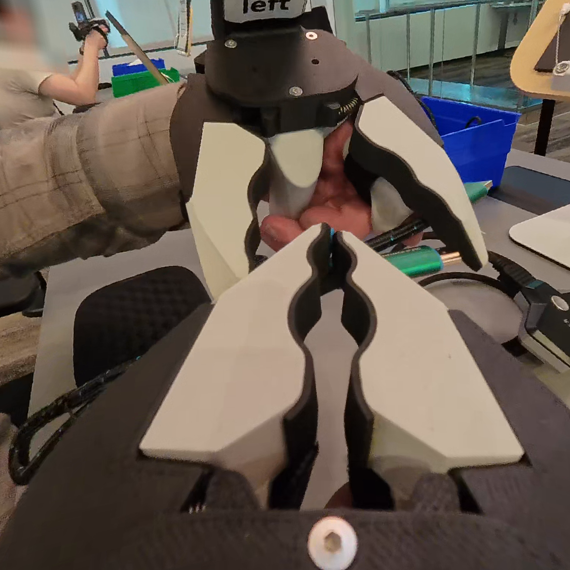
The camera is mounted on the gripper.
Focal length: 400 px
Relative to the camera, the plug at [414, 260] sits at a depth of 15.1 cm.
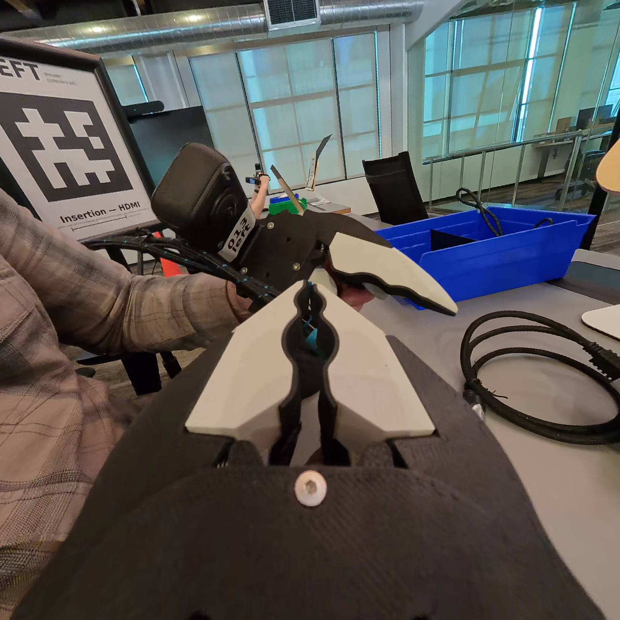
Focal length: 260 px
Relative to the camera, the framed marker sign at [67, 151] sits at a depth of 45.5 cm.
